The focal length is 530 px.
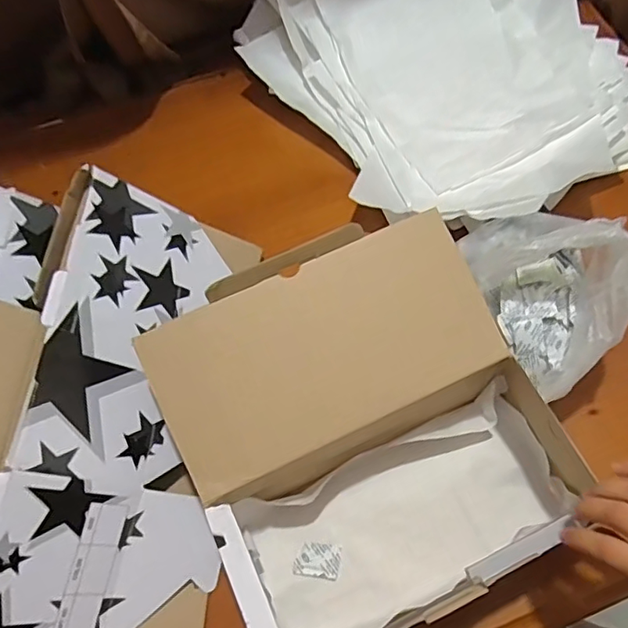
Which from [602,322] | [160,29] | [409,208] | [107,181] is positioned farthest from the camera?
[160,29]

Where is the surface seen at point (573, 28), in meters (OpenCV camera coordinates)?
(0.320, -0.347, 0.651)

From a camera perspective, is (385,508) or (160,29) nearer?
(385,508)

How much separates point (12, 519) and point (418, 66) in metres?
0.643

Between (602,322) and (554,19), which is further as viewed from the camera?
(554,19)

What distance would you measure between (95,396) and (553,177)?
497 mm

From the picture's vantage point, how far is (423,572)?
1.457 ft

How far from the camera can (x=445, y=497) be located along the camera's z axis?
1.512 feet

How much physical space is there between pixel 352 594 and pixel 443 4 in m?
0.704

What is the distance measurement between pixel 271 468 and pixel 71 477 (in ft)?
0.512

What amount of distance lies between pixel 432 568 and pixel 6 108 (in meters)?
0.861

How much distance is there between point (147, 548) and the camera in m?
0.455

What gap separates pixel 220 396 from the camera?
0.429 m

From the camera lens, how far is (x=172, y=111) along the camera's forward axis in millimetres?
752

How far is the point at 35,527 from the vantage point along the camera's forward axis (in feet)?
1.340

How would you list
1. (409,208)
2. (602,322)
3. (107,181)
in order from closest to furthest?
1. (602,322)
2. (107,181)
3. (409,208)

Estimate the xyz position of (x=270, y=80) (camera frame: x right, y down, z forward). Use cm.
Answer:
(-5.0, -28.6, 70.1)

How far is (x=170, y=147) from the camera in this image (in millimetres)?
722

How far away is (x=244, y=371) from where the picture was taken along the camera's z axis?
1.435 feet

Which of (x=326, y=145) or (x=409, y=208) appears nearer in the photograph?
(x=409, y=208)

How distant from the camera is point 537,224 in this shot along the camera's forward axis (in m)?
0.501

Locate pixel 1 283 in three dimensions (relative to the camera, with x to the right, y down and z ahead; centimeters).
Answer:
(-25.9, -2.2, 48.5)

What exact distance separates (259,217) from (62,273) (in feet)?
0.814
